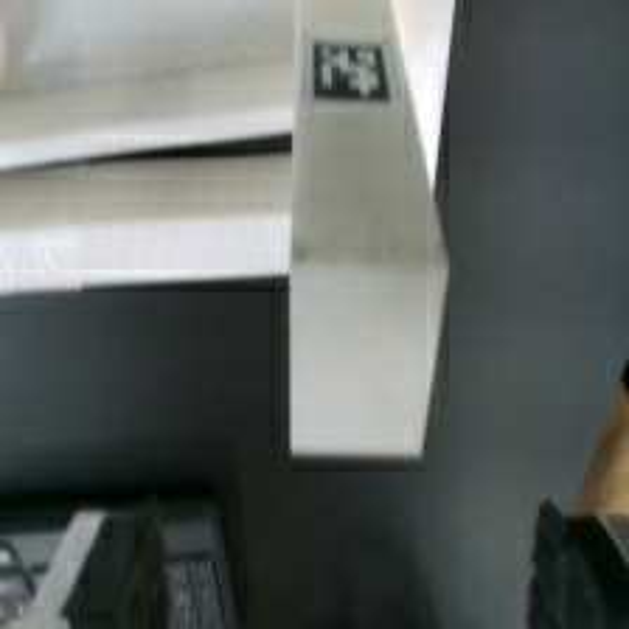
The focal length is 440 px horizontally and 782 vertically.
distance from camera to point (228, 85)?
roughly 20 cm

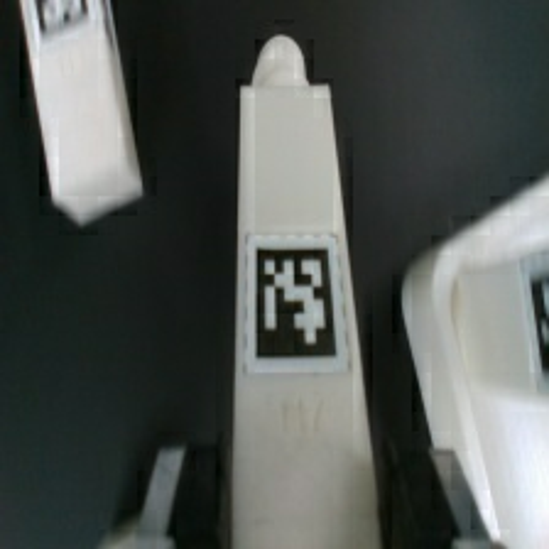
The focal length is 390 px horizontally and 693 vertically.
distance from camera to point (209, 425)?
roughly 19 cm

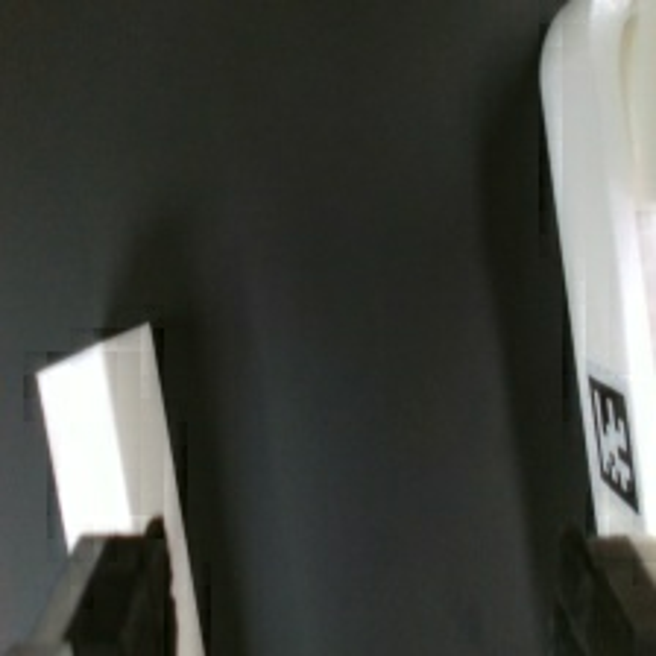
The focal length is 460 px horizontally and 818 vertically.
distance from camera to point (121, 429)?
roughly 14 cm

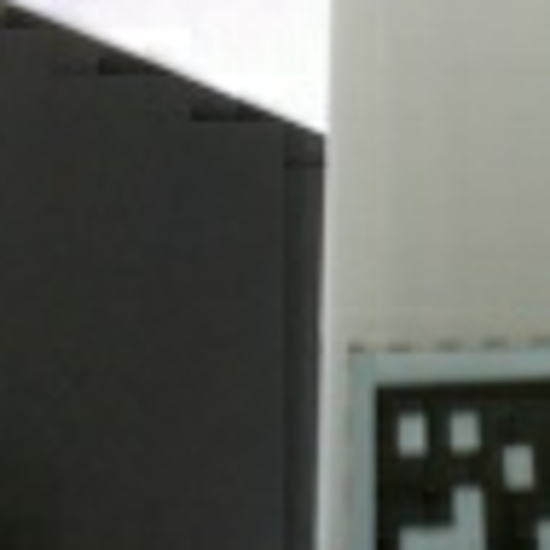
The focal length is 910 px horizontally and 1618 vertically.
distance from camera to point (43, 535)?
roughly 28 cm

